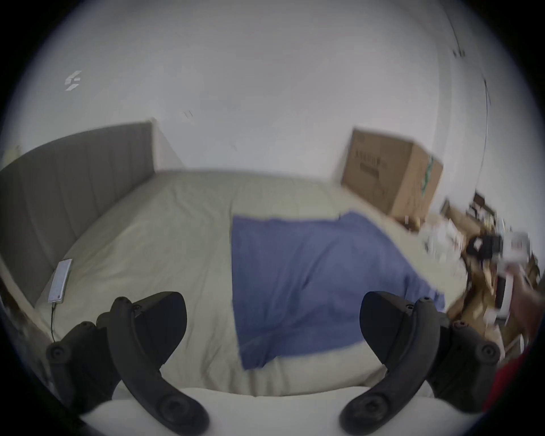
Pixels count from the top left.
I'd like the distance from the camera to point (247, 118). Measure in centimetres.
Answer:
94.2 cm.
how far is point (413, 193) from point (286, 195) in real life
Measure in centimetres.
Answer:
Around 83.7 cm.
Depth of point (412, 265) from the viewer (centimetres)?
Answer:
About 47.1 cm from the camera.
